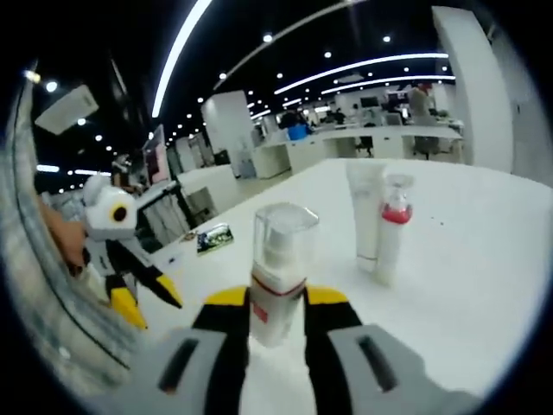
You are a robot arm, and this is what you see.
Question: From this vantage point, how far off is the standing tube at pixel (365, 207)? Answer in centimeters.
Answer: 22 cm

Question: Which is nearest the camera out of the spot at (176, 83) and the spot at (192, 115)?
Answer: The spot at (176, 83)

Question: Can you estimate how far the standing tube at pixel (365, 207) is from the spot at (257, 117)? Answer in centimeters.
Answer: 586 cm

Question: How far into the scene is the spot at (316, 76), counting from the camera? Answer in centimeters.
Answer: 427 cm

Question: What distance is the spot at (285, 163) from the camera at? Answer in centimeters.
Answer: 406 cm

